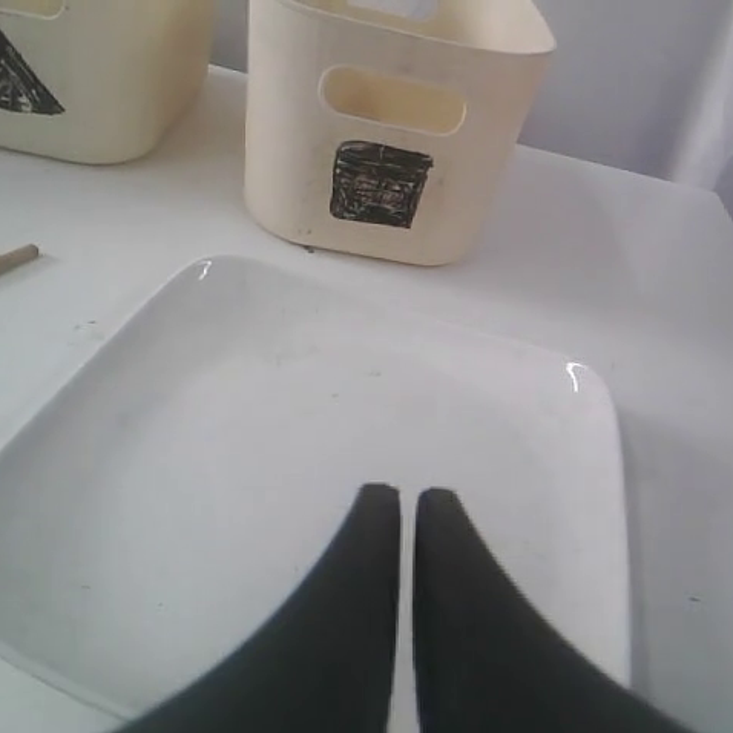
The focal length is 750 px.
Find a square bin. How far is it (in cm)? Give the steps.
Location: (384, 138)
Edges: (246, 133), (519, 133)
Apparent size = 519 - 246 = 273 px
True size ~ 16.1 cm
Distance = focal length * true size / apparent size = 750 * 16.1 / 273 = 44.2 cm
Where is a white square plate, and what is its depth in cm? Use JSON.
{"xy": [276, 445], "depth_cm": 34.2}
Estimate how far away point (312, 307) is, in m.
0.423
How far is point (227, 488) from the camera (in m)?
0.317
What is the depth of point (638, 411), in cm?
42.3
